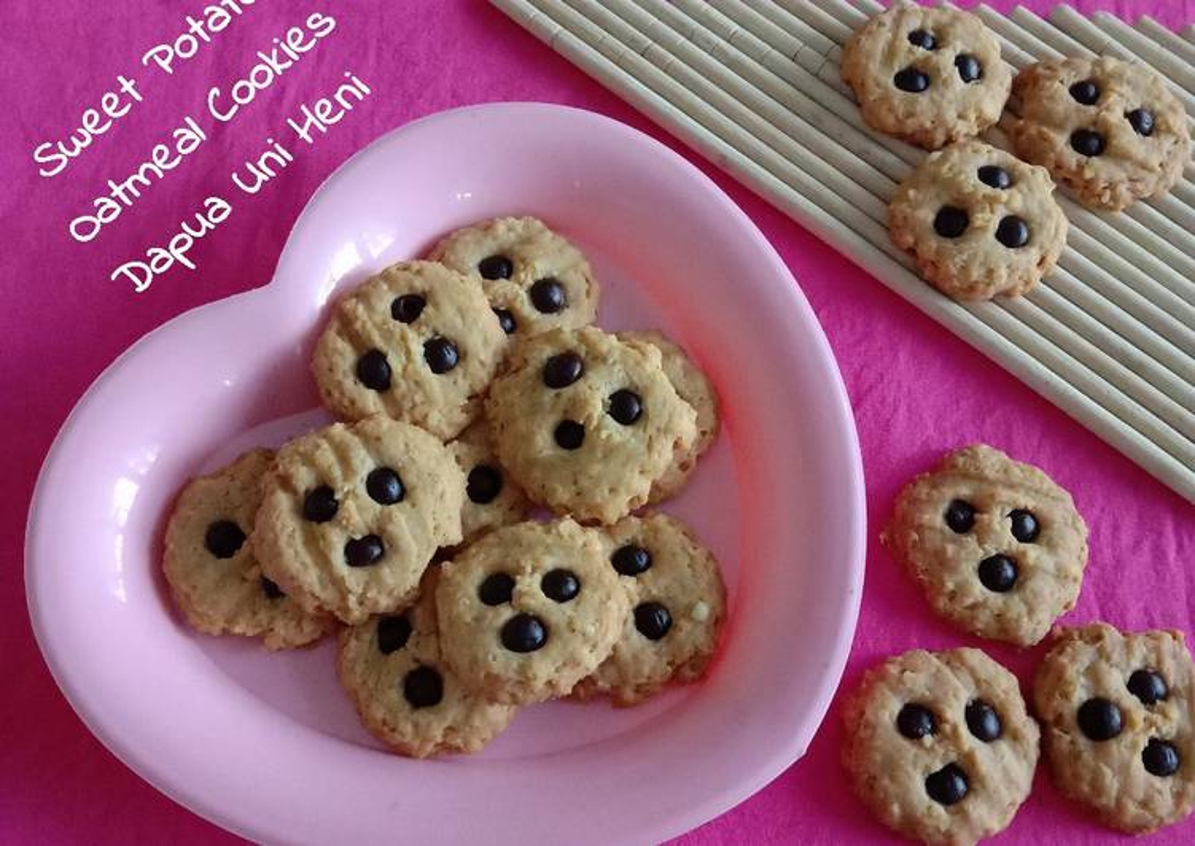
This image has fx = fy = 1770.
The range from the camera to the pink plate is 0.40m.
The estimated depth of the pile of cookies at (465,500) from the camera is 0.39m.
The distance from the camera to the chocolate chip cookie at (587,422) is 0.39m.
As the crow flies, the cookie at (357,516) to the pile of cookies at (465,500) is 0.03m.
